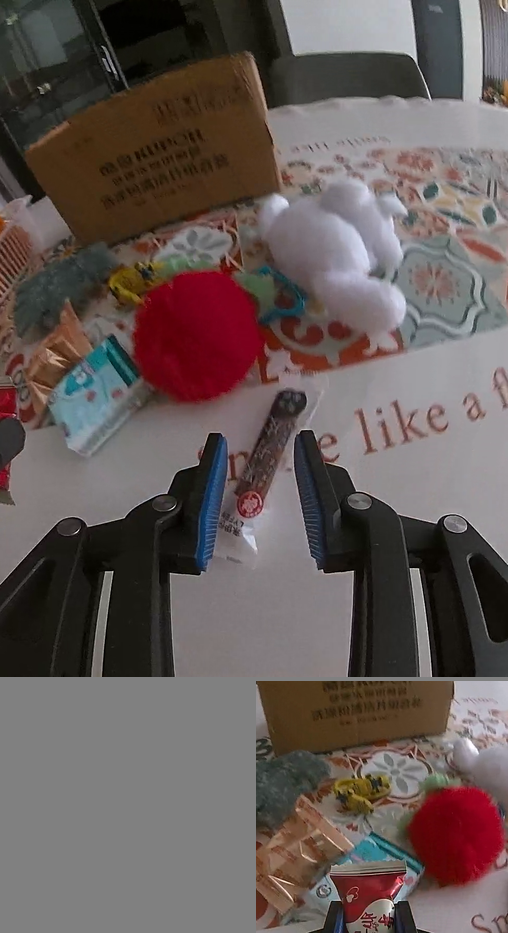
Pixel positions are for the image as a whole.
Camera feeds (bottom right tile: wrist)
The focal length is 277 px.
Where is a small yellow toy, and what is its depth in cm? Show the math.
Pixel: (363, 793)
Edges: (359, 777), (365, 814)
Size in the image = sqrt((365 - 359)**2 + (814 - 777)**2) = 37 px
Real size ~ 3.7 cm
Distance = focal length * real size / size in the image = 277 * 3.7 / 37 = 27.7 cm
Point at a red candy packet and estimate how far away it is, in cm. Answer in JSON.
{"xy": [369, 930], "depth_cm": 10.7}
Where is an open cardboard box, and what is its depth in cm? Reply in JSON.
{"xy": [356, 682], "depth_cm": 26.6}
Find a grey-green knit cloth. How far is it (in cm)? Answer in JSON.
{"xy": [264, 790], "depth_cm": 25.1}
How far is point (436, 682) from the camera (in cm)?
28.6
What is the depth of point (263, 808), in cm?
24.4
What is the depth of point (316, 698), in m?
0.268
